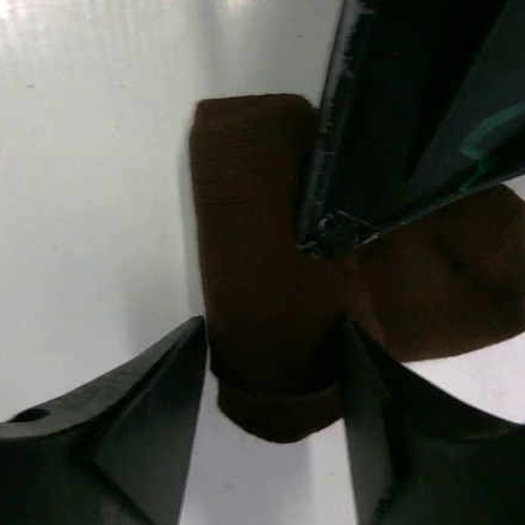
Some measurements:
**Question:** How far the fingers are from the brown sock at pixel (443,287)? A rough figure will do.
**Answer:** Approximately 2 in.

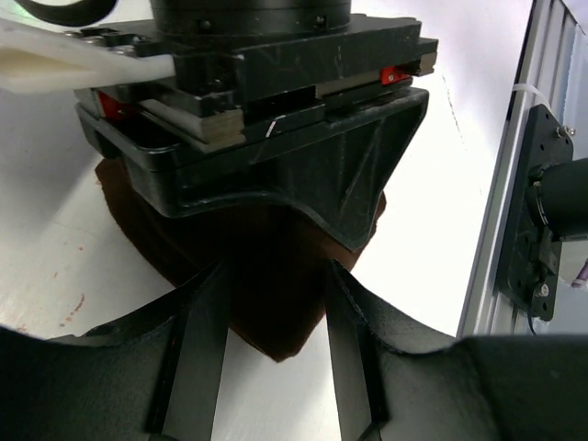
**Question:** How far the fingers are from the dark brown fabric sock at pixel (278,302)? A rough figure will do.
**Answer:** Approximately 1 in.

